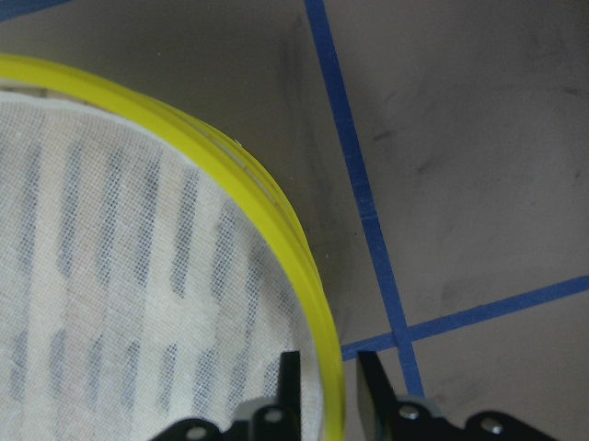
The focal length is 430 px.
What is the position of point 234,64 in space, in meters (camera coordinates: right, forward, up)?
(-0.036, 0.231, 0.083)

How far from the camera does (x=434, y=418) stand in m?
0.112

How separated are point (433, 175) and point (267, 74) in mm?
110

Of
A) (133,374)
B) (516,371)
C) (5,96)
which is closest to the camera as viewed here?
(5,96)

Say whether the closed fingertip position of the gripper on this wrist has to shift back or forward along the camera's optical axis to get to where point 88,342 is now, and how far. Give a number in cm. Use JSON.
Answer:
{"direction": "forward", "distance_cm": 2.3}

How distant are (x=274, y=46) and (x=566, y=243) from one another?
206mm

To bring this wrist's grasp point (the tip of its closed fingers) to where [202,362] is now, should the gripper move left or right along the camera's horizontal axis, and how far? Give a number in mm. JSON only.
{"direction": "left", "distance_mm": 50}

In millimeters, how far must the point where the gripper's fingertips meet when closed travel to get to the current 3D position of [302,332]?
19

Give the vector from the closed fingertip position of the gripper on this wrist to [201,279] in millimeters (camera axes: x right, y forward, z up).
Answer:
(-49, 6, 36)

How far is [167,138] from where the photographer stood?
0.130 metres

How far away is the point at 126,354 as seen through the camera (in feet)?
0.585

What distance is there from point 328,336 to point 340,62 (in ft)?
0.514

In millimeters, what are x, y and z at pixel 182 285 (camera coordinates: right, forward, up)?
(-46, 168, -27)

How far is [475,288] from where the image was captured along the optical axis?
25.7 cm

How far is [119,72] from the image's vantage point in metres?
0.229

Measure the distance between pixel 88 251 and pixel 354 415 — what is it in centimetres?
19.0

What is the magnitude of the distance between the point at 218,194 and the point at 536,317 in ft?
0.707

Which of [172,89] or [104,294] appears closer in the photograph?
[104,294]

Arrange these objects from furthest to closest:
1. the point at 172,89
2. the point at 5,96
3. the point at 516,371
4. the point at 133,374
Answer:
the point at 516,371, the point at 172,89, the point at 133,374, the point at 5,96

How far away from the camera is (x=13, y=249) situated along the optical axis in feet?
0.562

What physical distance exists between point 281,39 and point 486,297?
0.631 ft

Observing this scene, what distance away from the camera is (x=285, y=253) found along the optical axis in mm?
139

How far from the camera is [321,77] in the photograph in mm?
234

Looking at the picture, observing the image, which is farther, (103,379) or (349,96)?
(349,96)

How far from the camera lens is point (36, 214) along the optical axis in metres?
0.166

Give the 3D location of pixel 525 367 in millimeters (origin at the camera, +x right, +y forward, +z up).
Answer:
(142, 266, -95)
